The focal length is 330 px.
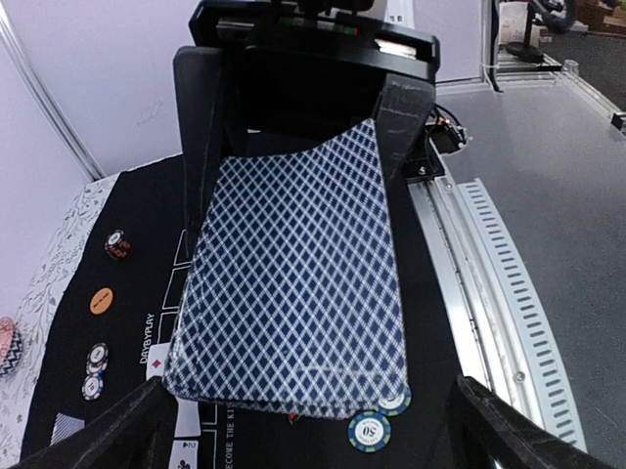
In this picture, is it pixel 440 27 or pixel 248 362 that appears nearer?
pixel 248 362

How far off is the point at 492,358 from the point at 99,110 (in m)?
0.904

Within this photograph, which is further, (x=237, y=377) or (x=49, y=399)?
(x=49, y=399)

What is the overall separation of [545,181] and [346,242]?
472mm

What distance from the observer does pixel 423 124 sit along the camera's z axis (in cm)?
10.6

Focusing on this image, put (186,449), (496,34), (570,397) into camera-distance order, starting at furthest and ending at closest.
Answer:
(496,34)
(186,449)
(570,397)

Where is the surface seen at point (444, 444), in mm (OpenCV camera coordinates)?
(120, 191, 239)

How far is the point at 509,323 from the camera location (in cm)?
29.6

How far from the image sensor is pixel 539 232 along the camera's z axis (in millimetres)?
356

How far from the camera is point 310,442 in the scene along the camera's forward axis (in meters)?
0.271

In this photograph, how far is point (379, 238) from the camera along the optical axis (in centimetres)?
8.6

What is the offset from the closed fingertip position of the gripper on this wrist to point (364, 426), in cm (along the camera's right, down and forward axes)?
(4.9, 12.9, 17.6)

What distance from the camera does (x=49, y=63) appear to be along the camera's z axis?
1.818 ft

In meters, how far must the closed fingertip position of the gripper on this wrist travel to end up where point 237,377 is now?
0.028

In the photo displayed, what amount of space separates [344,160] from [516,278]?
1.070ft

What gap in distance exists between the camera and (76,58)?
1.843ft

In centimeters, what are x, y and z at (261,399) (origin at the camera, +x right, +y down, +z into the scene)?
(-1.2, 4.2, 7.6)

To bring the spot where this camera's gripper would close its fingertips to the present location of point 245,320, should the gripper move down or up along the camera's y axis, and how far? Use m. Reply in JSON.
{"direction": "up", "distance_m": 0.028}

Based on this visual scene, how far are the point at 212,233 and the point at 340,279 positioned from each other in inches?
1.70

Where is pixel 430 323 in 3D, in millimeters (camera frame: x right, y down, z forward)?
(125, 97, 322)

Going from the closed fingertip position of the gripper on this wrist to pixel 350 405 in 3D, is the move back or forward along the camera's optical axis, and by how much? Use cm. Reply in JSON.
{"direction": "back", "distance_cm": 2.4}

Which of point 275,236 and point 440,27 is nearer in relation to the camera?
point 275,236

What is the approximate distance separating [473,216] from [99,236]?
649 mm

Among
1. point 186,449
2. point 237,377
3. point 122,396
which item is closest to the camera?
point 237,377

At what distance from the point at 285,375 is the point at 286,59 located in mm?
102

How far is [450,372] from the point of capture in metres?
0.283

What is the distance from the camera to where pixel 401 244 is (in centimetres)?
39.6
